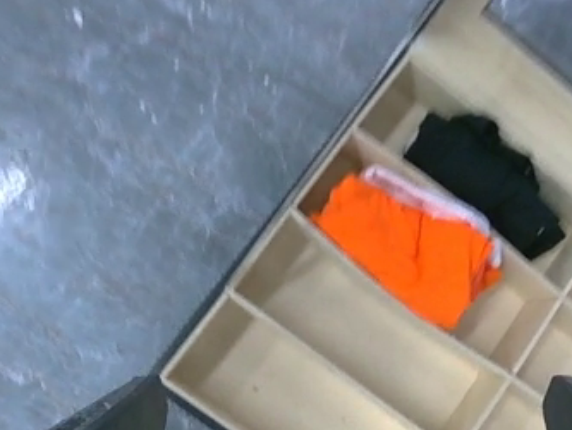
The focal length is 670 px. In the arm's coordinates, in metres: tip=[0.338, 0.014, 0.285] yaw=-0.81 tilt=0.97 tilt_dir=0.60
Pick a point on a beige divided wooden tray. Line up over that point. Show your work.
Beige divided wooden tray: at (407, 420)
Where the gripper would land: (259, 374)
Error right in the picture: about 0.085 m
Error up in the picture: about -0.028 m
Picture right, in the arm's axes = (cos(yaw), sin(yaw)) = (cos(-0.81), sin(-0.81)) = (0.689, -0.724)
Picture up, in the arm's axes = (-sin(yaw), cos(yaw)) = (0.724, 0.689)
Move = error right * picture right + error up * picture up = 0.085 * (0.689, -0.724) + (-0.028) * (0.724, 0.689) = (0.038, -0.081) m
New position = tip + move = (0.338, 0.014) + (0.038, -0.081) = (0.376, -0.067) m
Distance to move = sqrt(0.038^2 + (-0.081)^2) = 0.089 m
Already lined up (within 0.02 m)? 0.089 >= 0.02, so no
